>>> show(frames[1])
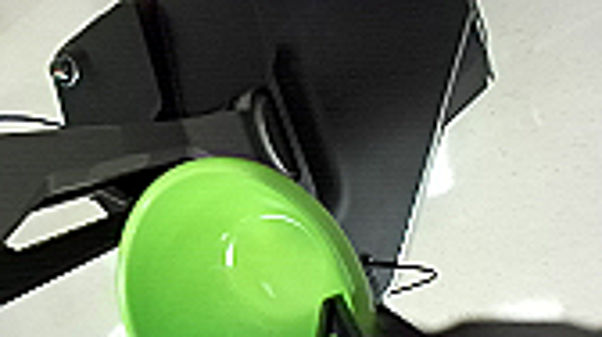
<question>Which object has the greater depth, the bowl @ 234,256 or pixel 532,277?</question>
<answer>pixel 532,277</answer>
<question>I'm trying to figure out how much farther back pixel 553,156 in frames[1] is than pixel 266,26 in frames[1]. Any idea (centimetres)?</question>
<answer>18.3 cm</answer>
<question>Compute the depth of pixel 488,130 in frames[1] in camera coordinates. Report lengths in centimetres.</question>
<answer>62.1 cm</answer>
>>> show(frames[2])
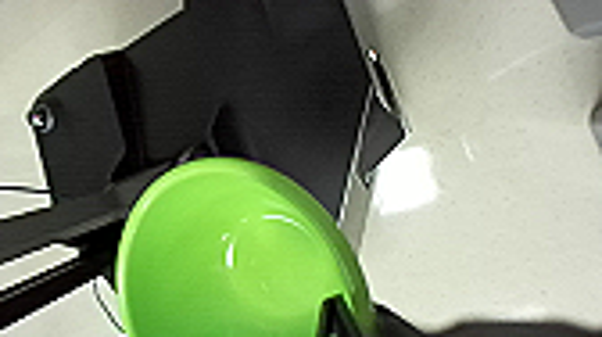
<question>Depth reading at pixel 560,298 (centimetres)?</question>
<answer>65.8 cm</answer>
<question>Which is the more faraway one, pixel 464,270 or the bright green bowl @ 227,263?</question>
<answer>pixel 464,270</answer>
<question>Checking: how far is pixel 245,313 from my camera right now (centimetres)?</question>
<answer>17.4 cm</answer>
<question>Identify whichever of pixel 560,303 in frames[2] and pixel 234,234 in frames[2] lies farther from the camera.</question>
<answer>pixel 560,303 in frames[2]</answer>
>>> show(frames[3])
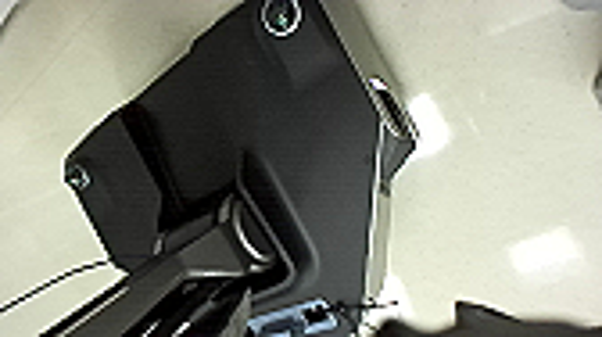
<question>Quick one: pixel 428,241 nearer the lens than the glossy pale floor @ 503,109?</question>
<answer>nope</answer>
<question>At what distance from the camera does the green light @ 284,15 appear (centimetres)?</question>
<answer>44.5 cm</answer>
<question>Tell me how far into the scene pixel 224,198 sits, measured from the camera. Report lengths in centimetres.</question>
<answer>49.3 cm</answer>
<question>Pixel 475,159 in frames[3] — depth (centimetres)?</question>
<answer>70.2 cm</answer>
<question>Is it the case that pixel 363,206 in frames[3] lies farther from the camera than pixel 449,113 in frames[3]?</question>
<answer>nope</answer>
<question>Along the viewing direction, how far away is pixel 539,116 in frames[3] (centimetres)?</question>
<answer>64.5 cm</answer>
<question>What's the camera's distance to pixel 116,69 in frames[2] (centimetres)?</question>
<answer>58.8 cm</answer>
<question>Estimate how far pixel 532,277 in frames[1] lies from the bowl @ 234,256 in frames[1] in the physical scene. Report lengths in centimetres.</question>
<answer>69.8 cm</answer>
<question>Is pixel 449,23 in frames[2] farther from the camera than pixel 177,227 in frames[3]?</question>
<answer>yep</answer>
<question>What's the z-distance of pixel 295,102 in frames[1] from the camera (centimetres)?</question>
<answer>39.9 cm</answer>
